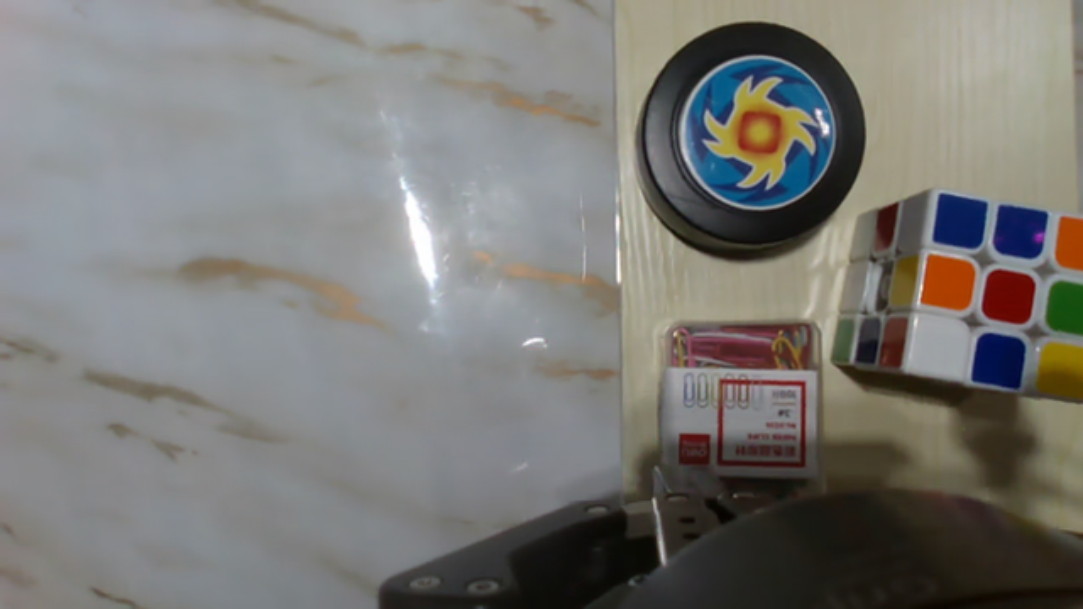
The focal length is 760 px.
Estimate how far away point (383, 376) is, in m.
0.404
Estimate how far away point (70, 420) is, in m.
0.399
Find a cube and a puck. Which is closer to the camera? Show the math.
Cube: at (934, 278), depth: about 22.4 cm
Puck: at (750, 137), depth: about 24.7 cm
Compare the depths: 22.4 < 24.7
Closer to the camera: cube
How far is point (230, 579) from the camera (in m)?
0.398
